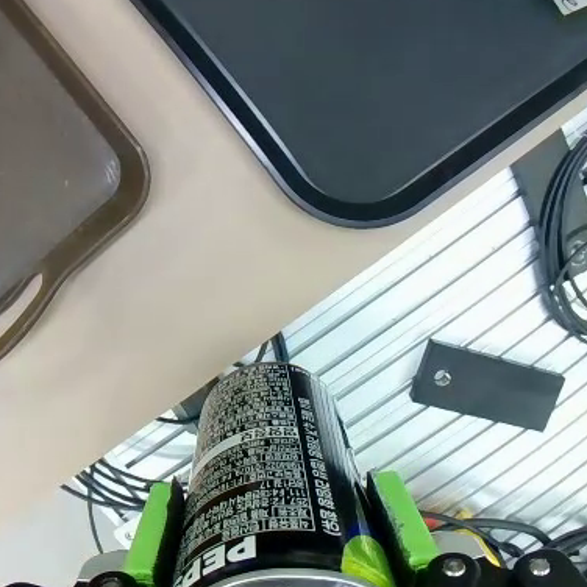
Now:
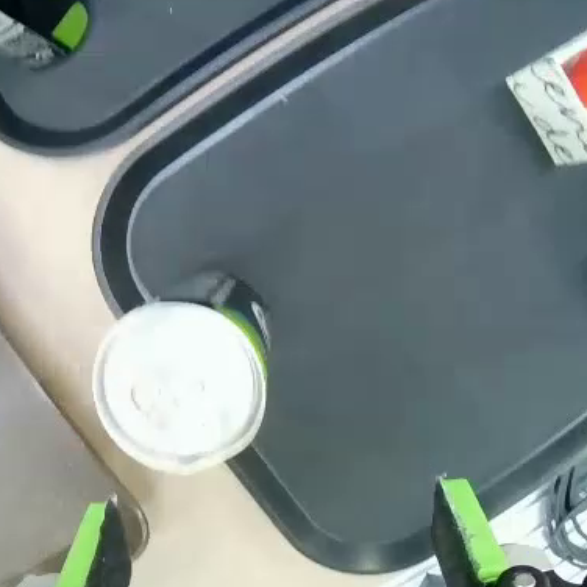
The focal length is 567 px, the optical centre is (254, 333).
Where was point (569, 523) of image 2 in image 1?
[568, 287]
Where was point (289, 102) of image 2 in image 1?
out of view
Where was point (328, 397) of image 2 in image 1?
[308, 54]
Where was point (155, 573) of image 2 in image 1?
[156, 254]
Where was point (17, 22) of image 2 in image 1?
out of view
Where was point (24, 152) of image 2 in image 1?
out of view
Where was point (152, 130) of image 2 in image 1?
out of view
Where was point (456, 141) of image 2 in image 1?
out of view
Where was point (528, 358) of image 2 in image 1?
[481, 28]
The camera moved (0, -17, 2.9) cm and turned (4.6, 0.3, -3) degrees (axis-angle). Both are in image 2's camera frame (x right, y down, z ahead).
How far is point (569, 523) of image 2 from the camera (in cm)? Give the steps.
In image 1: (568, 287)
Lens distortion: too large to triangulate
Depth ≈ 47.1 cm
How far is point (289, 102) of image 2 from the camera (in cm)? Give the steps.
In image 1: out of view, so can't triangulate
Depth ≈ 25.6 cm
